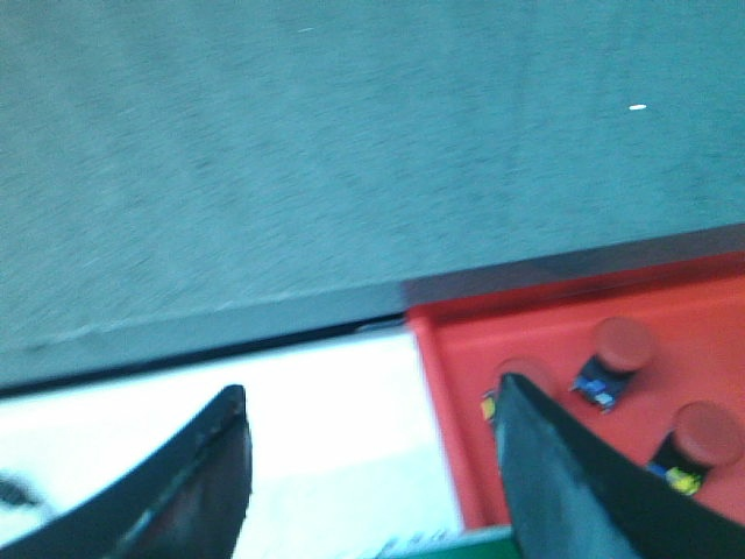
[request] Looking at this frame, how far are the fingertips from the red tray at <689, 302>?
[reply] 42.6 centimetres.
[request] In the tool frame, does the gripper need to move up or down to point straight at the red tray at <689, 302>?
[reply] Down.
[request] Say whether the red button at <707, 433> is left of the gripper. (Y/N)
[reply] N.
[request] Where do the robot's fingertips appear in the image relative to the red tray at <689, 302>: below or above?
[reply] Below.
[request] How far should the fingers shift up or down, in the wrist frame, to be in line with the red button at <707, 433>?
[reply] Down: 12.3 centimetres.
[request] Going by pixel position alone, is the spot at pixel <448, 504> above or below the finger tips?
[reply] Below.
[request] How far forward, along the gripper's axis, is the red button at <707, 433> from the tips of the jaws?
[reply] 15.8 centimetres.
